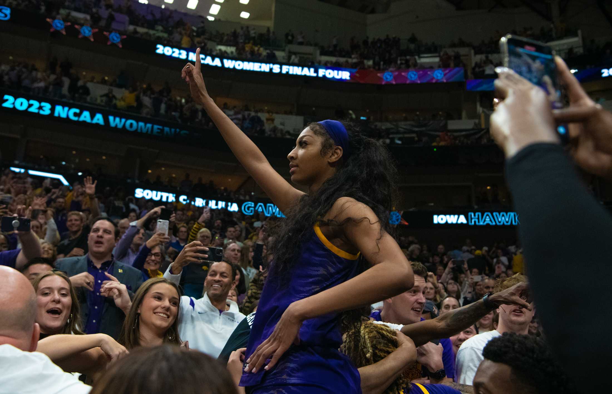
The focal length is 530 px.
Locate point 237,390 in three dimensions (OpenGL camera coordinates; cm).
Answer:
(-12, -33, -90)

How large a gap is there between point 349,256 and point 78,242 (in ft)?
14.8

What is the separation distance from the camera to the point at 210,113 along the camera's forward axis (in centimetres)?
219

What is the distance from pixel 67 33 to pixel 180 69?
19.0ft

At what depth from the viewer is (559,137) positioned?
840 mm

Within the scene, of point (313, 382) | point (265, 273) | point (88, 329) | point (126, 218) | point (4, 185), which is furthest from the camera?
point (4, 185)

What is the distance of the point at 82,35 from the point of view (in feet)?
64.8

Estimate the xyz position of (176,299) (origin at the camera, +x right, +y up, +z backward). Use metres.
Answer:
(-0.83, -0.66, -3.38)

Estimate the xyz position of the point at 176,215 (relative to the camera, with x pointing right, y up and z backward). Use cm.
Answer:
(-259, -37, -1059)

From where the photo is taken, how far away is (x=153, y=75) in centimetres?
2314

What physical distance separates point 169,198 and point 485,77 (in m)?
14.3

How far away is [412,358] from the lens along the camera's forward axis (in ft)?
6.95

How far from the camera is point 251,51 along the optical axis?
23.2 metres

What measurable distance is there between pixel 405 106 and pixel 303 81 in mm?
5296

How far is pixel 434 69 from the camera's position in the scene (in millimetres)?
23328

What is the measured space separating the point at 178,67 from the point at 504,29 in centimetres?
1578

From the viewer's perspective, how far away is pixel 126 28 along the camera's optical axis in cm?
2209

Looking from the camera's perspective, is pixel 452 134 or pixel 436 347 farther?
pixel 452 134

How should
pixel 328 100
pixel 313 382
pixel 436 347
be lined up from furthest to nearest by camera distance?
pixel 328 100 → pixel 436 347 → pixel 313 382

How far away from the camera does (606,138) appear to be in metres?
0.89

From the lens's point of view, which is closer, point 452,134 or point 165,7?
point 452,134

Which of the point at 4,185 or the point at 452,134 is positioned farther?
the point at 452,134

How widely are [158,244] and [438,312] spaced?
2719mm
